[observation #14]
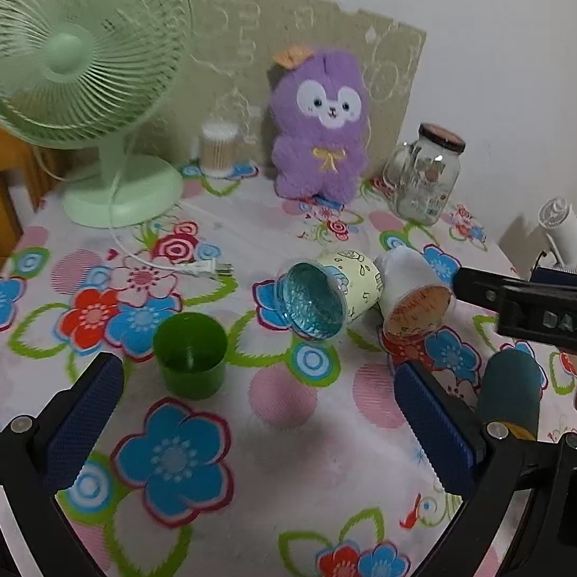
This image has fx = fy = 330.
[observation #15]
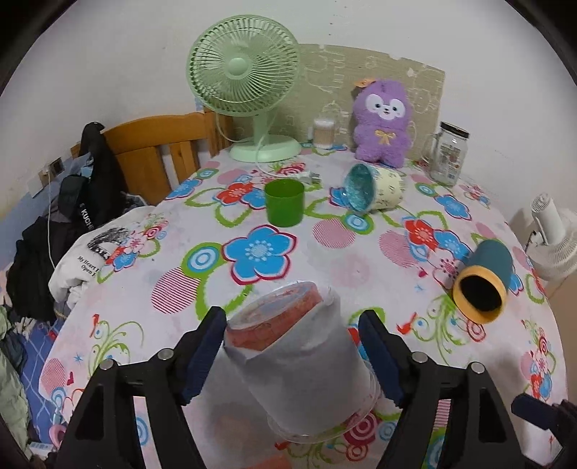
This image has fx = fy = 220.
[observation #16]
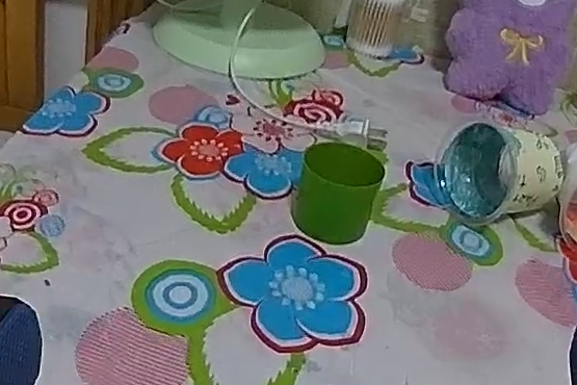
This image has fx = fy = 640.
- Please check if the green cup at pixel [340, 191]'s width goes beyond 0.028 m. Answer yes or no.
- Yes.
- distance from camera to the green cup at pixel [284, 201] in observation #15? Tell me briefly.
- About 0.260 m from the camera.
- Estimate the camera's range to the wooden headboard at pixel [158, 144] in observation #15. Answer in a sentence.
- The camera is 0.590 m from the wooden headboard at pixel [158, 144] in observation #15.
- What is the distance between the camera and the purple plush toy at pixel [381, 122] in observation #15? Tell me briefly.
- About 0.395 m from the camera.
